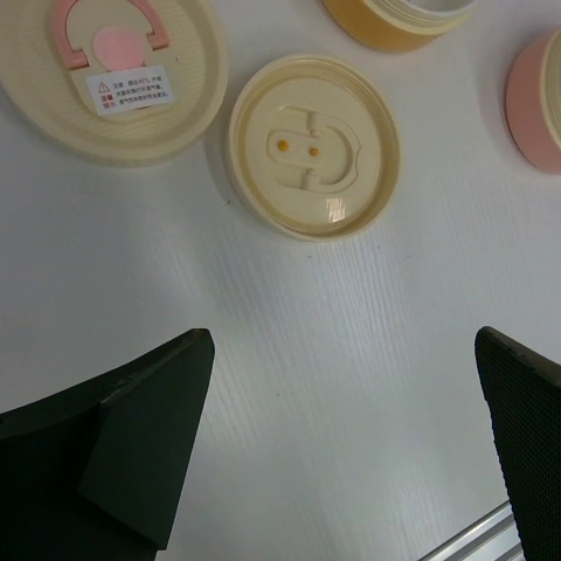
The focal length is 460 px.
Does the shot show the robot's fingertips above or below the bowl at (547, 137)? Below
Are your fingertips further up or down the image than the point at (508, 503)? Up
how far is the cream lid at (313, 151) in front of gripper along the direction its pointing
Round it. ~17 cm
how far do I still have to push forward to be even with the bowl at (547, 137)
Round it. ~22 cm
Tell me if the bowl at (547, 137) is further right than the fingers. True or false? True
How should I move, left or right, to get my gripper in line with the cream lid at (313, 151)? Left
